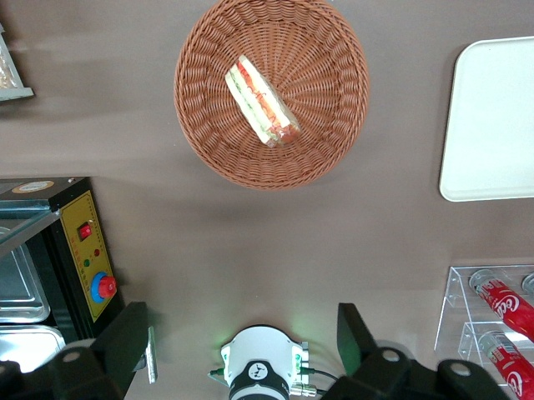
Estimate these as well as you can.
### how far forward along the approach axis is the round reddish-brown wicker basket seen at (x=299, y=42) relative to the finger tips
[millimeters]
372 mm ahead.

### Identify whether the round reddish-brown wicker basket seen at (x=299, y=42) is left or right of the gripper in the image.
Right!

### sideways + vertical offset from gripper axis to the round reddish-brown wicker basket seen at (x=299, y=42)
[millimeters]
Move 60 mm to the right and 242 mm up.

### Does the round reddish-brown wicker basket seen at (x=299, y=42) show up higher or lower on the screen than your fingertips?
In the image, the round reddish-brown wicker basket seen at (x=299, y=42) appears higher than the fingertips.

